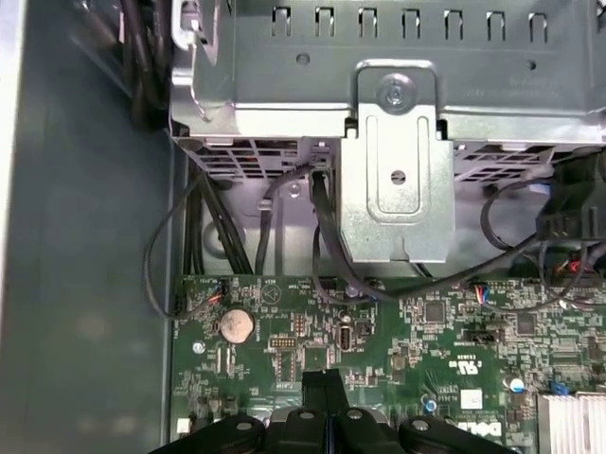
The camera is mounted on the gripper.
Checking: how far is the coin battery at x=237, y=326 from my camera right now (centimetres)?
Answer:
22.6 cm
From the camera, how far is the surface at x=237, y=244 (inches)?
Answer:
9.7 in
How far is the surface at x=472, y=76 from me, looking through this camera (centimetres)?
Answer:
16.1 cm
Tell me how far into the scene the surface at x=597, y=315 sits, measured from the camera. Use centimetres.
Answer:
23.5 cm
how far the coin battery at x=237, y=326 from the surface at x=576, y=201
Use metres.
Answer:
0.188 m
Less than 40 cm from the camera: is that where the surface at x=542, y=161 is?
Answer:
yes
